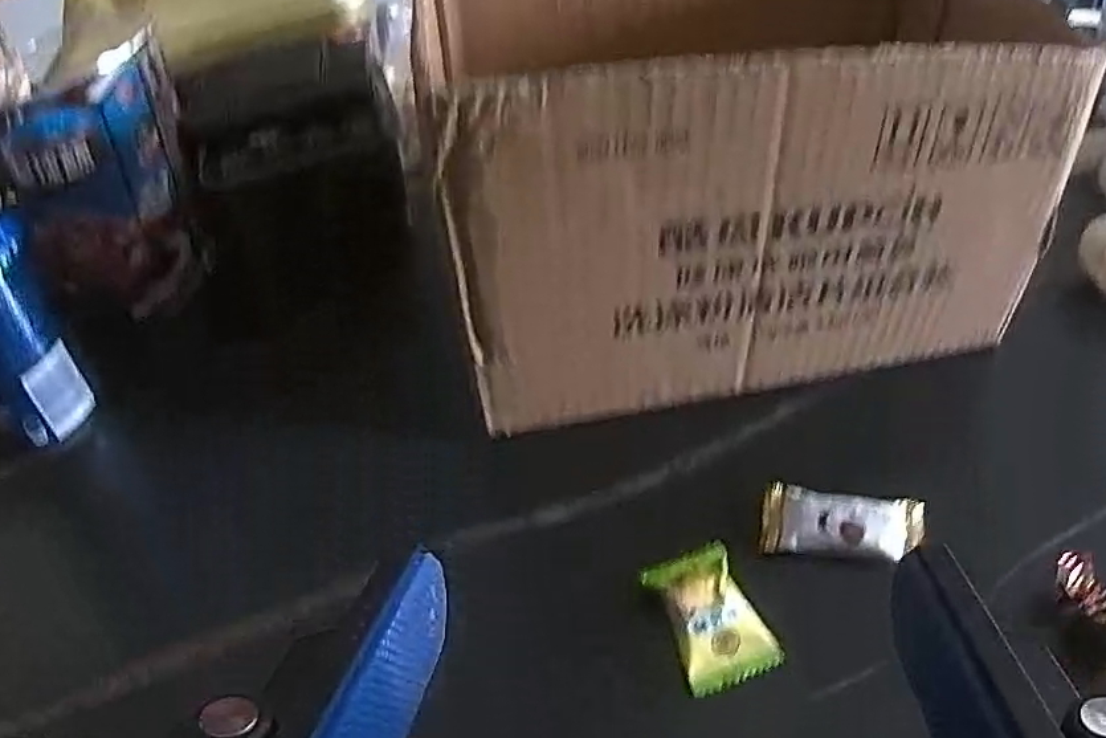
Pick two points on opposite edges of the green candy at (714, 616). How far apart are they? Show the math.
Actual size: about 2.7 cm
Opposite edges: (671, 635), (749, 602)
Size in pixels = sqrt((749 - 671)^2 + (635 - 602)^2) = 85 px
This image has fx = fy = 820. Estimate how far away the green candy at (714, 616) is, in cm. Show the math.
Distance from the camera = focal length * actual size / size in pixels = 820 * 2.7 / 85 = 26.0 cm
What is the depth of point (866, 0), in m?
0.36
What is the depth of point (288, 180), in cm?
34.4
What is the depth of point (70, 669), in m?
0.22
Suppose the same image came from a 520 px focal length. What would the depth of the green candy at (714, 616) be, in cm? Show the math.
Distance from the camera = focal length * actual size / size in pixels = 520 * 2.7 / 85 = 16.5 cm
